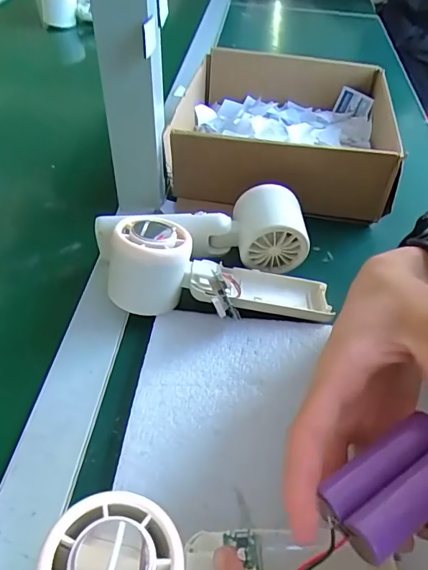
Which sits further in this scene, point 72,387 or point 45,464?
point 72,387

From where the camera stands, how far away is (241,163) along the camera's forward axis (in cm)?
39.8

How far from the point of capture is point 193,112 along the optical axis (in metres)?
0.50

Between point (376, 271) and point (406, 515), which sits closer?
point (406, 515)

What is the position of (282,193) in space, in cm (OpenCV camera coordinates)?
(5.6, -7.4, 36.8)

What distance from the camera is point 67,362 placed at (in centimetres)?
31.7

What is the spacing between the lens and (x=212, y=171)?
0.41 m

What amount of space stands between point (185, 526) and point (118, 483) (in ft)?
0.14

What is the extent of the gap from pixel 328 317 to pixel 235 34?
86.7 cm

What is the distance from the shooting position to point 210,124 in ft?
1.68

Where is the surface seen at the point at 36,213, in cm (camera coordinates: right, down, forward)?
(-54.0, -21.8, 138.5)

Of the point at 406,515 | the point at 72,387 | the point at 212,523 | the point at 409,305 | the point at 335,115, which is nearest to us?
the point at 406,515

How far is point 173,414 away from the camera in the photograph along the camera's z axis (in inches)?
10.94

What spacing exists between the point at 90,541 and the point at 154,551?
2.6 cm

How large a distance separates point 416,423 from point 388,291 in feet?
0.21

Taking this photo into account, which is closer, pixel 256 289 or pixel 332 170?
pixel 256 289

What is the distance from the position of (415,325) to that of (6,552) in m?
0.23

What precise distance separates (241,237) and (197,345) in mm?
101

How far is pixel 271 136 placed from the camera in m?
0.47

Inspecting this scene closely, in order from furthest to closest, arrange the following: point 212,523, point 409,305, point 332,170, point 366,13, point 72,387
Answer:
point 366,13 > point 332,170 > point 72,387 > point 212,523 > point 409,305

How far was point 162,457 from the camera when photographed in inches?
10.23

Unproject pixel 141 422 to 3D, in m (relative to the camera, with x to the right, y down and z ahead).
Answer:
(-0.044, 0.083, 0.274)

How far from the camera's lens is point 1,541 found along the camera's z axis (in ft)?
0.77
